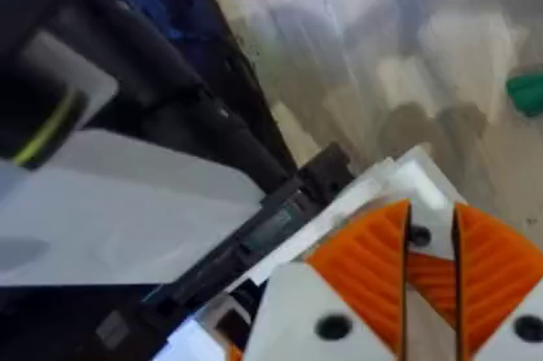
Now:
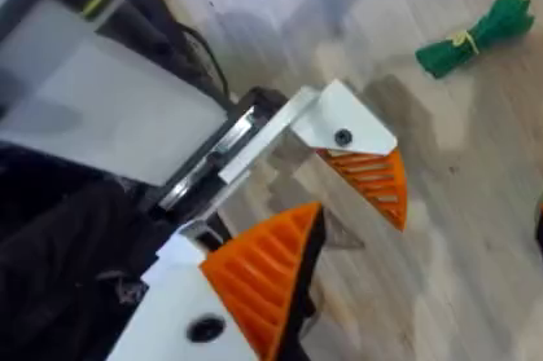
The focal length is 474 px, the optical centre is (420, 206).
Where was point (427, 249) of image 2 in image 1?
hidden
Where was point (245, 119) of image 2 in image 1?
[286, 209]
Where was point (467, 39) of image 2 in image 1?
out of view
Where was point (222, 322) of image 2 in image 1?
on the gripper
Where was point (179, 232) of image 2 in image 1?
[195, 317]
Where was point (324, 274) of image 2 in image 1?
hidden
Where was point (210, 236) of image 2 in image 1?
[235, 315]
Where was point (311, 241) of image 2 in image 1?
on the gripper
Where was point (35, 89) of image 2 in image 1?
out of view
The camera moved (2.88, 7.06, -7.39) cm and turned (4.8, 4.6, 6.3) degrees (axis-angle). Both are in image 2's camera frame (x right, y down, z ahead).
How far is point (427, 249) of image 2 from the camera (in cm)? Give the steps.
Match in image 1: hidden, so can't triangulate
Estimated depth ≈ 47.9 cm
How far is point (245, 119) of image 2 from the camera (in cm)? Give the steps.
Match in image 1: (286, 209)
Lens distortion: small
With the camera's turn undone = (286, 209) rotated by (-4.8, -4.6, -6.3) degrees = (246, 267)
Disparity in y = 267 - 119 = 148 px
Pixels from centre = 267 - 206 = 61 px
Depth = (focal length · move down - pixels from centre · move ahead) / disparity = (474 · 7.06 - 61 · (-7.39)) / 148 = (3346.44 - (-450.79)) / 148 = 3797.23 / 148 = 25.7 cm
